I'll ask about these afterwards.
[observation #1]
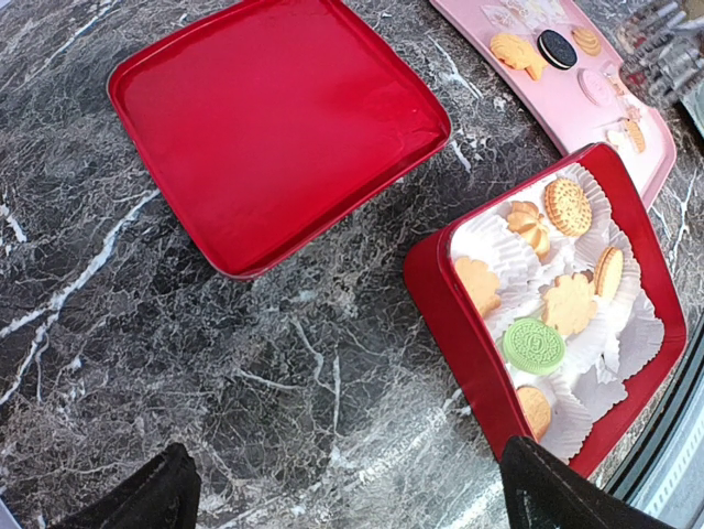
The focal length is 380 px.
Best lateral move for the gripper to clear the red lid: right.
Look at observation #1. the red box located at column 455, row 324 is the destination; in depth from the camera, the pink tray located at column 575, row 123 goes closer
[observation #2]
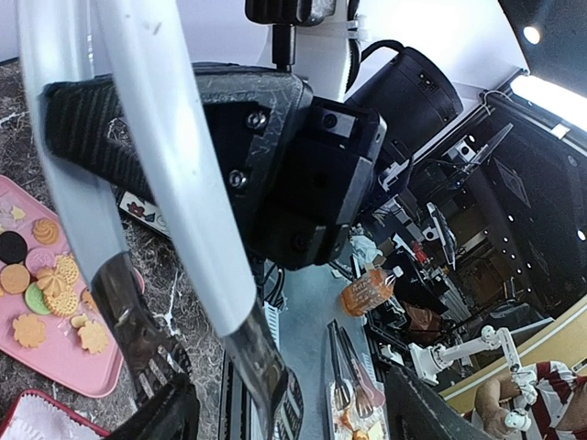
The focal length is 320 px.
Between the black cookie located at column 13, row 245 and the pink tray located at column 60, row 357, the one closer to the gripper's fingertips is the pink tray.
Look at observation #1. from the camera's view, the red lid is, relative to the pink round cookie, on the left.
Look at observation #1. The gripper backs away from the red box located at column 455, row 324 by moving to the left.
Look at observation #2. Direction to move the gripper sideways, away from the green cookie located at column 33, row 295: right.
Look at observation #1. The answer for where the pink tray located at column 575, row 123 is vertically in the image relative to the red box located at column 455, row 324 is up.
